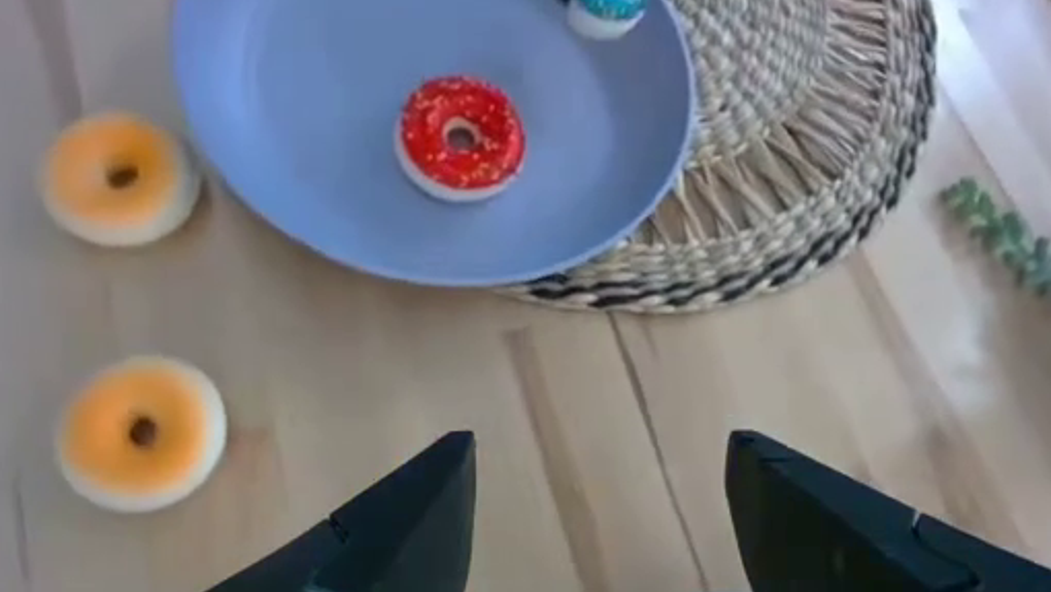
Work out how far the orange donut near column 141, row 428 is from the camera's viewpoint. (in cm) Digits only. 21.3
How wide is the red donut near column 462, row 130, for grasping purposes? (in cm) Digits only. 4.8
